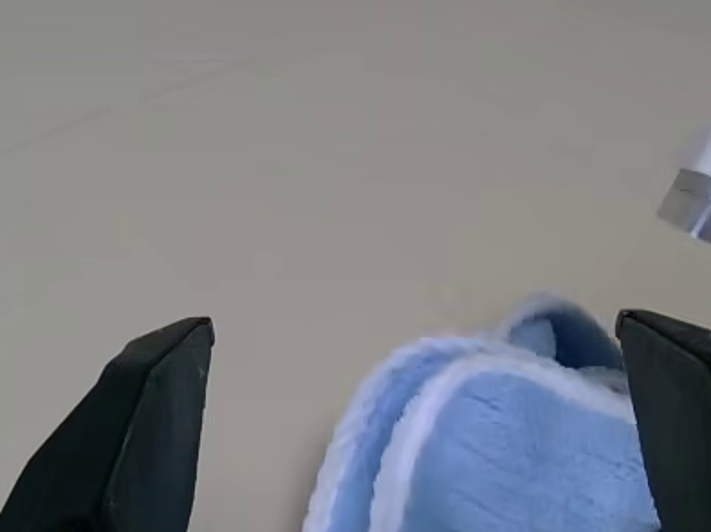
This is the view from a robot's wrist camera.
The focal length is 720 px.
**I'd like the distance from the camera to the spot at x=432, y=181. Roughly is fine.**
around 40 centimetres

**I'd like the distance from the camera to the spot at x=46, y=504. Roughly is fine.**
around 8 centimetres

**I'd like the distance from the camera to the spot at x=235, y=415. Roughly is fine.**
around 27 centimetres

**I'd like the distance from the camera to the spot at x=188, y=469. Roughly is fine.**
around 11 centimetres

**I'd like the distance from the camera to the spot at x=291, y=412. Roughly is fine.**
around 27 centimetres

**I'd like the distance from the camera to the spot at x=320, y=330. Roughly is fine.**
around 30 centimetres

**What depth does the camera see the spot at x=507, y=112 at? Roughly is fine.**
around 47 centimetres

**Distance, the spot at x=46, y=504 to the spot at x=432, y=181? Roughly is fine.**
around 34 centimetres

